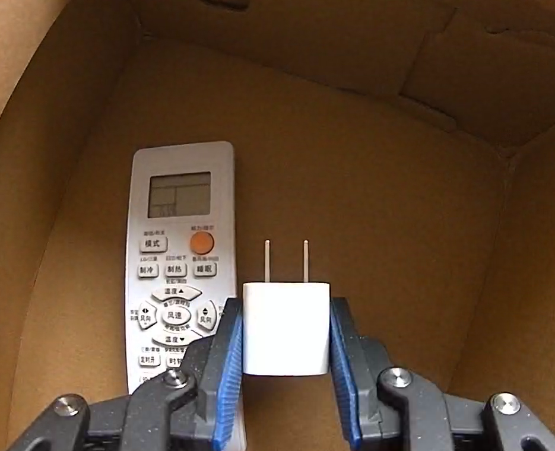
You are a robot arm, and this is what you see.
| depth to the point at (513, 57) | 10cm |
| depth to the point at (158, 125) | 17cm |
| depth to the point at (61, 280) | 16cm |
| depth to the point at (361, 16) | 12cm |
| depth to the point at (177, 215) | 15cm |
